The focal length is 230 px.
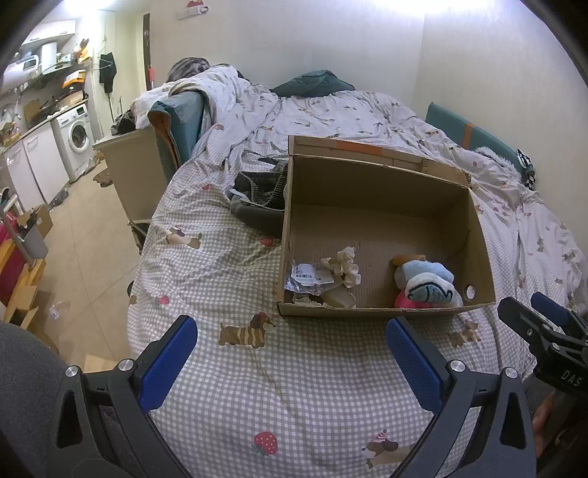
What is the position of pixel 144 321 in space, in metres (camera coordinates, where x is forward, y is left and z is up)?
(0.252, 0.202, -0.098)

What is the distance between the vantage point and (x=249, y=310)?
10.66 inches

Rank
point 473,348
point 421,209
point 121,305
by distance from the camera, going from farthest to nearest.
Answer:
point 121,305 → point 421,209 → point 473,348

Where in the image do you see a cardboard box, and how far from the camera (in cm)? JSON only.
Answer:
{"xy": [379, 184], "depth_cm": 29.3}

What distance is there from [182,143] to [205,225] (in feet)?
0.850

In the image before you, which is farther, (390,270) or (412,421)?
(390,270)

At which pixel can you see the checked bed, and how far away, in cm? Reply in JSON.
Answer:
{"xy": [257, 386], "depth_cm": 20.2}

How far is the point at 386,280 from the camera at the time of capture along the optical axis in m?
0.304

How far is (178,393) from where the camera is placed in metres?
0.177

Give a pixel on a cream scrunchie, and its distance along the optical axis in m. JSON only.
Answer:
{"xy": [346, 270], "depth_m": 0.271}

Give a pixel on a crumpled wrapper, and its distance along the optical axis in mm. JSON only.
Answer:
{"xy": [307, 276], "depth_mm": 280}

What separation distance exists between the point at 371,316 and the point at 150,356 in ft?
0.762

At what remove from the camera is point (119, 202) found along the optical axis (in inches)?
49.76

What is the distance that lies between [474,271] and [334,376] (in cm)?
24.3

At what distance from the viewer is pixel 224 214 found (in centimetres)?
39.2

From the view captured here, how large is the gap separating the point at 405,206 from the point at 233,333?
0.314 meters

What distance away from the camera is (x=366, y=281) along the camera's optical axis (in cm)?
30.4

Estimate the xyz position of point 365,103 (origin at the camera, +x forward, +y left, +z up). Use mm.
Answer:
(1121, -453, 892)

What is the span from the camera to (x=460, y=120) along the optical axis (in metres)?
0.928

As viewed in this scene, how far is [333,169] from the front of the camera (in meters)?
0.277

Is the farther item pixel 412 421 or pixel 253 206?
pixel 253 206
